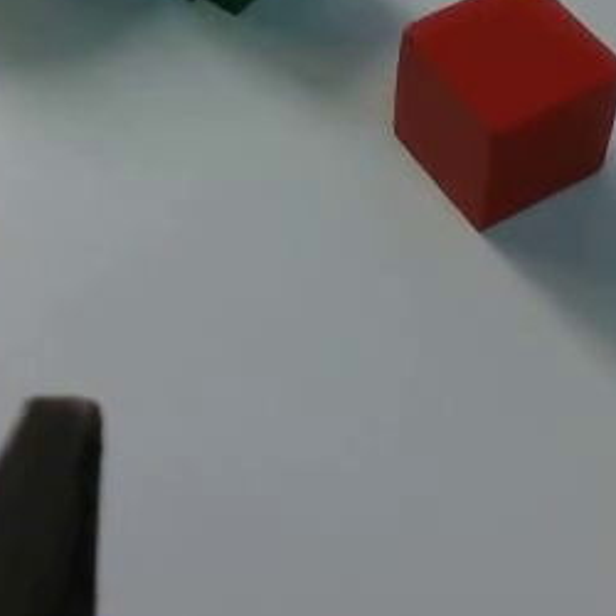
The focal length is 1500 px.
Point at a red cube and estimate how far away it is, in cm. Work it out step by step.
Location: (511, 87)
Edges: (406, 148), (604, 47)
Size in pixels = √((604 − 406)² + (148 − 47)²) = 222 px
Real size ≈ 7.2 cm
Distance = focal length × real size / size in pixels = 1500 × 7.2 / 222 = 48.6 cm
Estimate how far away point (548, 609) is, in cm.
39.4
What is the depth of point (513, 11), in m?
0.464
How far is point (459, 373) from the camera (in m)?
0.440
